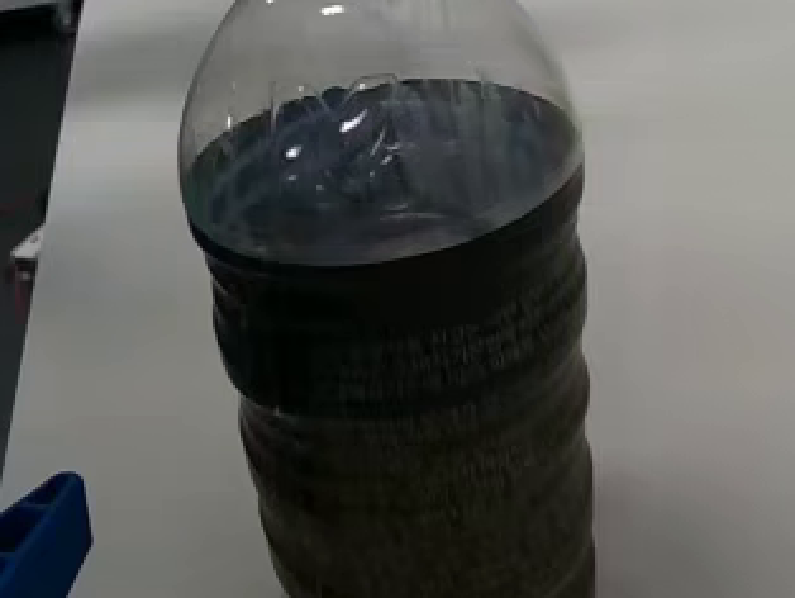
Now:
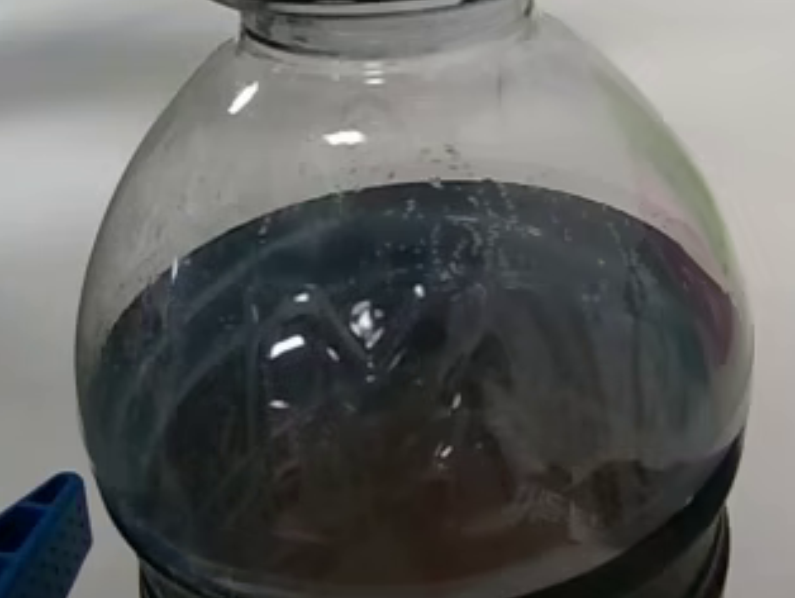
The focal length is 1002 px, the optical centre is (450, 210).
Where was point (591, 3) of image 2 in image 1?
[610, 4]
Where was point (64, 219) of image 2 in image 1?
[154, 179]
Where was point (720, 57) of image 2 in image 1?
[718, 46]
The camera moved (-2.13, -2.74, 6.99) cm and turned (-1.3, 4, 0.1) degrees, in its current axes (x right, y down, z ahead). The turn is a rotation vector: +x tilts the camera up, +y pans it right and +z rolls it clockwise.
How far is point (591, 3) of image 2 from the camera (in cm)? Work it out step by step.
Match in image 1: (610, 4)
Lens distortion: small
Corrected for the turn = (610, 4) rotated by (1.3, -4, -0.1) degrees = (539, -18)
Parallax in x = 539 - 591 = -52 px
Pixels from centre = 539 - 450 = 89 px
Depth = (focal length × move right - pixels from centre × move ahead) / parallax = (1002 × (-2.13) - 89 × 6.99) / (-52) = (-2134.26 - 622.11) / (-52) = -2756.37 / (-52) = 53.0 cm
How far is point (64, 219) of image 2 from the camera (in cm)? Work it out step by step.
Match in image 1: (154, 179)
Lens distortion: small
Corrected for the turn = (154, 179) rotated by (1.3, -4, -0.1) degrees = (76, 156)
Parallax in y = 156 - 219 = -63 px
Pixels from centre = 156 - 210 = -54 px
Depth = (focal length × move down - pixels from centre × move ahead) / parallax = (1002 × (-2.74) - (-54) × 6.99) / (-63) = (-2745.48 - (-377.46)) / (-63) = -2368.02 / (-63) = 37.6 cm
